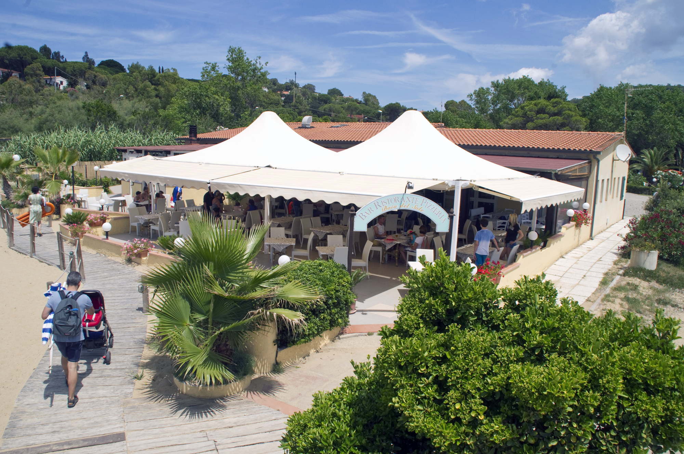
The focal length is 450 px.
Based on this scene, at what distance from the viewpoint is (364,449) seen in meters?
3.21

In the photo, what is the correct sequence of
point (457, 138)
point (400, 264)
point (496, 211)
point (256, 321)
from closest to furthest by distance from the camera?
point (256, 321)
point (400, 264)
point (496, 211)
point (457, 138)

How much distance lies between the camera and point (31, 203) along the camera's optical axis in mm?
14133

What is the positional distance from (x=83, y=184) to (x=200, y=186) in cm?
1922

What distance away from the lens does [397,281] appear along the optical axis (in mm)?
9992

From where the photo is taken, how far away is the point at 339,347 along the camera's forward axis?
6.96 m

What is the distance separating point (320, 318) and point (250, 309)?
1.55m

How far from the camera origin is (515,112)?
50.8m

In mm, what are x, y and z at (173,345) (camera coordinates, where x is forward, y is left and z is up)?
(5066, 1894, -1335)

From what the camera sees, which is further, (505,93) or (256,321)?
(505,93)

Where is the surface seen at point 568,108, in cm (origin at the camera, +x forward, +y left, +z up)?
(4666, -2354, 1229)

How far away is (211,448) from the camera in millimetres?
4277

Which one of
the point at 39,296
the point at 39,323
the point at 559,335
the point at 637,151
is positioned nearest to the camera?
the point at 559,335

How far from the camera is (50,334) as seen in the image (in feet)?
18.2

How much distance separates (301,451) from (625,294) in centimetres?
1065

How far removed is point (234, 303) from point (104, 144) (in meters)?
28.1

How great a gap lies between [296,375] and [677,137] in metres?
51.6

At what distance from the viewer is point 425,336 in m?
3.37

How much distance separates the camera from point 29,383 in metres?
5.48

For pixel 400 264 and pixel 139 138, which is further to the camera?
pixel 139 138

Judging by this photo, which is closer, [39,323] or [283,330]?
[283,330]

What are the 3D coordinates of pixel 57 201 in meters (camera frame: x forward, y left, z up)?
(16.77, 10.60, 0.96)

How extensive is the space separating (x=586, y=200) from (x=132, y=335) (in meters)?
15.8
